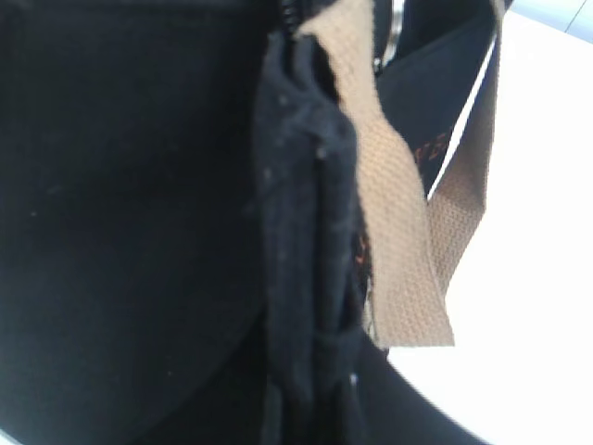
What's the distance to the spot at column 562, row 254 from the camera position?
31.0 centimetres
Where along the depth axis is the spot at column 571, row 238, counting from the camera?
32.1 centimetres
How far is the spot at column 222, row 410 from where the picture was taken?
6.9 centimetres
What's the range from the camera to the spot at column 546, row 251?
31.0 centimetres
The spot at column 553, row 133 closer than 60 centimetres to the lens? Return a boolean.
true
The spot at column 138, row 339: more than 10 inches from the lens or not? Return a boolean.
false
